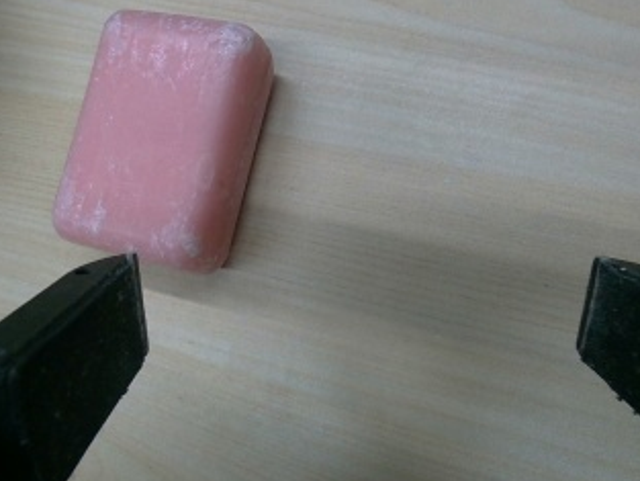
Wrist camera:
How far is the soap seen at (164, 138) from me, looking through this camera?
~13.1 cm

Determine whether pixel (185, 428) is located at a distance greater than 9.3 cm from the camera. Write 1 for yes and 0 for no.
1

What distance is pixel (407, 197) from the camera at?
~14.3 cm

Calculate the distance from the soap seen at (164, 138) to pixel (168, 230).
~2.8 cm

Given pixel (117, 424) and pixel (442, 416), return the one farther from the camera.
Pixel (117, 424)

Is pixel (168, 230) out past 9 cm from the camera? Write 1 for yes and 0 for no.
1

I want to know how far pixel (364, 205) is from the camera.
~14.5 cm

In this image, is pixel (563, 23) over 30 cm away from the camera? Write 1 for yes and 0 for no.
0

